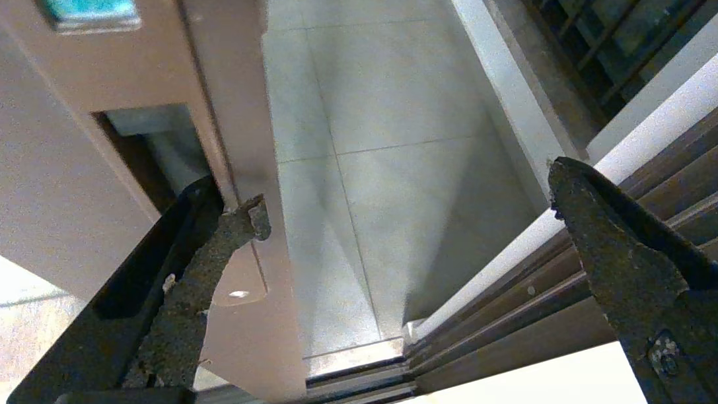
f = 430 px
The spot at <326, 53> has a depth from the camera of 1.53 m.
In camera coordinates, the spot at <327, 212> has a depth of 1.28 m.
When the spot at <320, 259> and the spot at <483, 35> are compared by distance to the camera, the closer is the spot at <320, 259>.
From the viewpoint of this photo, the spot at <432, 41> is 1.60 m away.
